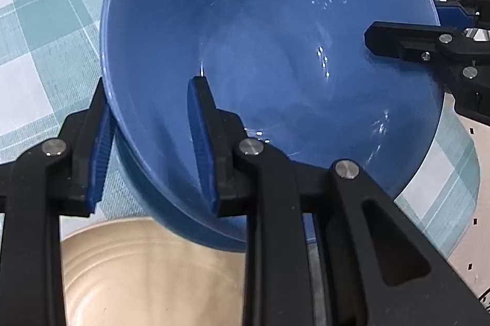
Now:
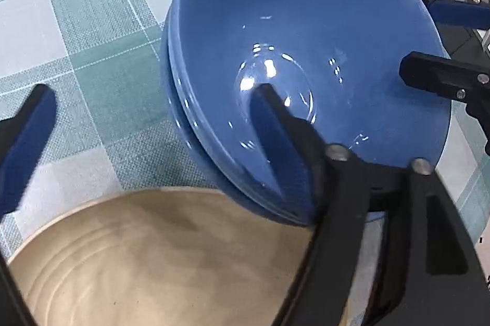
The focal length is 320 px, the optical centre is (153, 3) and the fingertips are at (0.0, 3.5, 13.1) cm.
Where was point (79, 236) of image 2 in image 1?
[72, 257]
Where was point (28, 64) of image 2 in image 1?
[22, 122]
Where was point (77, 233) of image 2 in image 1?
[71, 255]
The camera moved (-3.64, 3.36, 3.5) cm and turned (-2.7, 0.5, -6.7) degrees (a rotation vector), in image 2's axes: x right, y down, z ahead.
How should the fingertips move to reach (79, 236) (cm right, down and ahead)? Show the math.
Same point in image 1: (72, 257)
Lens distortion: too large to triangulate
Estimated depth ≈ 13.6 cm
Right of the camera ≈ -4.0 cm
Down from the camera ≈ 12.6 cm
From the fingertips = (right, down, depth) − fingertips = (-4.0, 12.6, 13.6) − (0.0, 3.5, 13.1) = (-4.0, 9.1, 0.5) cm
Between the fingers? no
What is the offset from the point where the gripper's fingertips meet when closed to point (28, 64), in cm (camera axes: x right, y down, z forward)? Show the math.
Same point in image 1: (22, 122)
Lens distortion: too large to triangulate
Estimated depth ≈ 21.7 cm
Right of the camera ≈ -9.1 cm
Down from the camera ≈ 4.4 cm
From the fingertips = (right, down, depth) − fingertips = (-9.1, 4.4, 21.7) − (0.0, 3.5, 13.1) = (-9.1, 0.9, 8.6) cm
Between the fingers? no
